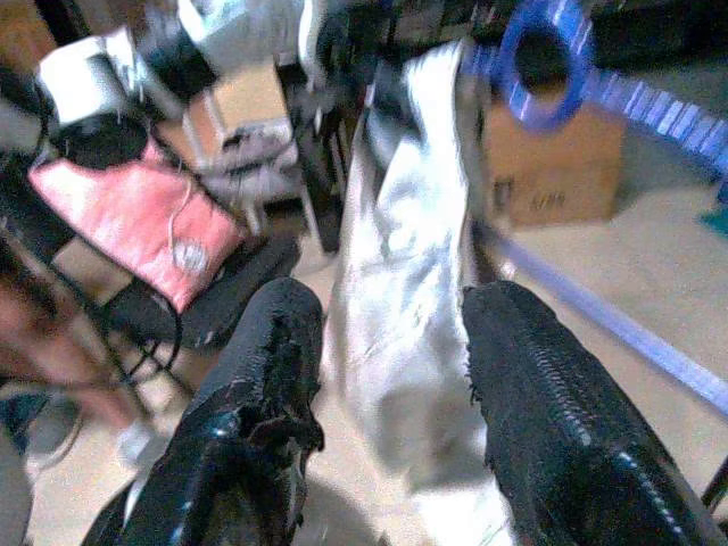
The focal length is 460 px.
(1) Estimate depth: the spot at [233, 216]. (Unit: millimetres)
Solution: I'd say 1030 mm.
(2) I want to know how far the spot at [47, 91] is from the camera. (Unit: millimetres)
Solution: Looks like 314 mm.
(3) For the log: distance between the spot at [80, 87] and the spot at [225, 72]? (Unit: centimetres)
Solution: About 9.9 cm.
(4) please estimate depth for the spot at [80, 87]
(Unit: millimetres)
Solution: 313 mm, roughly.
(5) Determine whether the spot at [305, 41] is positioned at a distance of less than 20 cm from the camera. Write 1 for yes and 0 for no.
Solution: 0
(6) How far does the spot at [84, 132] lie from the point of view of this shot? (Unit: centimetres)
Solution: Around 31.6 cm.
